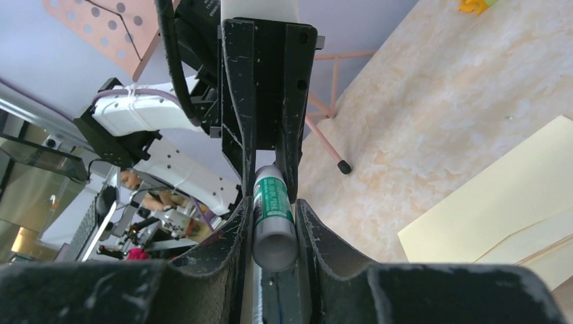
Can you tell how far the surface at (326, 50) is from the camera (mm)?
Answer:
It's roughly 781 mm from the lens.
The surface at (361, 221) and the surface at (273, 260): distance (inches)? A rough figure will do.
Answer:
~15 in
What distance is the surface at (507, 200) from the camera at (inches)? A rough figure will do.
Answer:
Close to 12 in.
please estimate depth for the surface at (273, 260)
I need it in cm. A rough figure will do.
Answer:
Its depth is about 12 cm.
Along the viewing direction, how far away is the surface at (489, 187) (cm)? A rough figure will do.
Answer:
I'd estimate 32 cm.
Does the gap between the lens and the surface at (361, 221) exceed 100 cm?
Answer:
no
